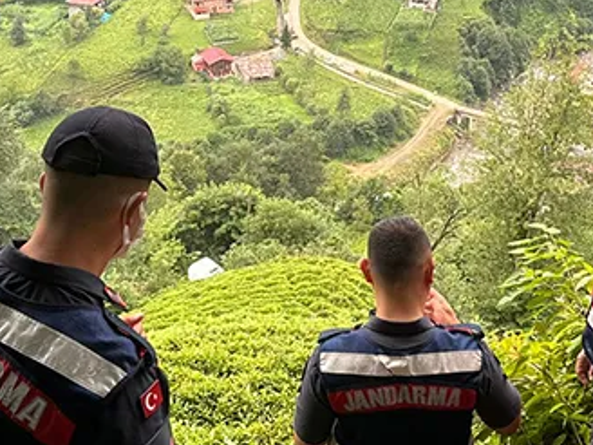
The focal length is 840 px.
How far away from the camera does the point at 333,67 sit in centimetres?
6491

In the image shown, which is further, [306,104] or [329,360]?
[306,104]

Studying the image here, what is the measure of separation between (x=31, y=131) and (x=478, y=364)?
5530 cm

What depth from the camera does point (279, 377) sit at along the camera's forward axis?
20.9 feet

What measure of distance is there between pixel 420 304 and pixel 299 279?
1297 cm

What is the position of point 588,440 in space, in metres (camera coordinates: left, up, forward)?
(-1.30, -0.97, 3.72)

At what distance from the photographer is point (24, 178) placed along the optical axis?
30334 mm

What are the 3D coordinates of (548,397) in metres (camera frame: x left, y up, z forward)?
(-1.13, -0.78, 3.75)

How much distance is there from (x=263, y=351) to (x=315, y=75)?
56.8 meters

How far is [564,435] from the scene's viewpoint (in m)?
3.78

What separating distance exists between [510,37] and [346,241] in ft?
148

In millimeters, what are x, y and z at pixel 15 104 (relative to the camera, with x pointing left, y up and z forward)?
(18339, 7708, 54894)

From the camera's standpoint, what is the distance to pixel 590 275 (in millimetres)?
3965

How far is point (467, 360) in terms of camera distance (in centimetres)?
260

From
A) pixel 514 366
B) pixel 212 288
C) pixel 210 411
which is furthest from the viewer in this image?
pixel 212 288

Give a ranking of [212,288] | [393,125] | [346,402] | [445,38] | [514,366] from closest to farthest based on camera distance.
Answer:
[346,402] → [514,366] → [212,288] → [393,125] → [445,38]

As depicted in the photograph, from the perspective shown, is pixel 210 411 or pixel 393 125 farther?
pixel 393 125

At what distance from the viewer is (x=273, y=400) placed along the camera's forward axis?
5.77 metres

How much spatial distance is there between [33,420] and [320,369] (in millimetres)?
1081

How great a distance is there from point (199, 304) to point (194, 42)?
55.8 m

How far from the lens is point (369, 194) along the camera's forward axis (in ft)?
126

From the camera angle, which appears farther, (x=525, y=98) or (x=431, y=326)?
(x=525, y=98)

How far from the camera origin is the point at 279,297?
14.3m
